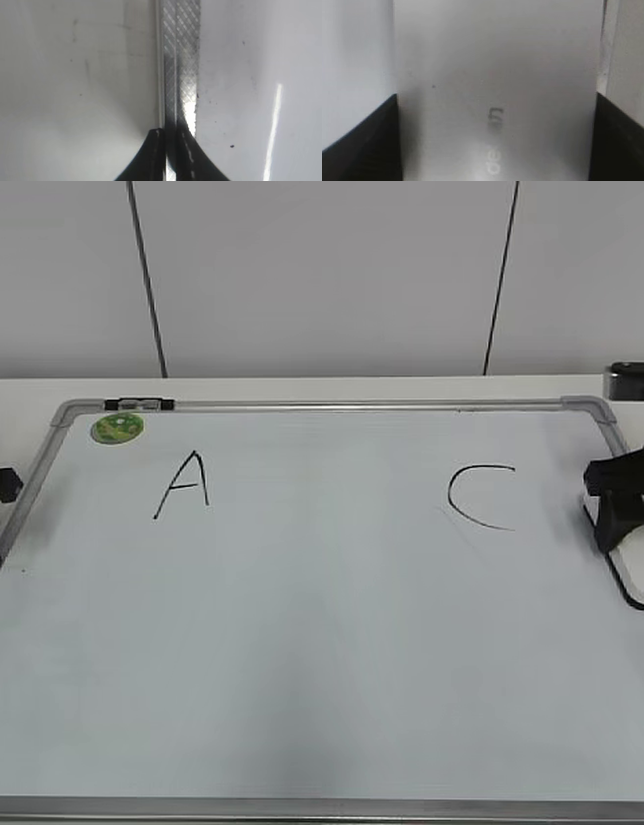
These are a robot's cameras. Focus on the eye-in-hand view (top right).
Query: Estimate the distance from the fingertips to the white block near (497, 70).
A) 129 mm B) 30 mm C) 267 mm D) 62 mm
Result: B) 30 mm
